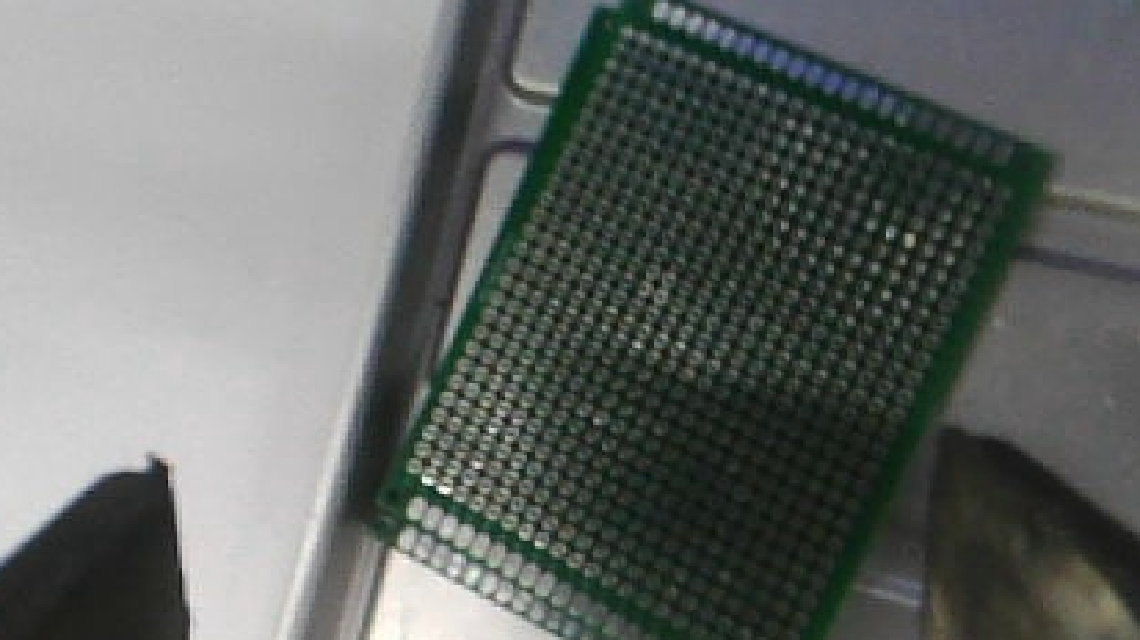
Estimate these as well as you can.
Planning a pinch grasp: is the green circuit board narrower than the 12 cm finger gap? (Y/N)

Y

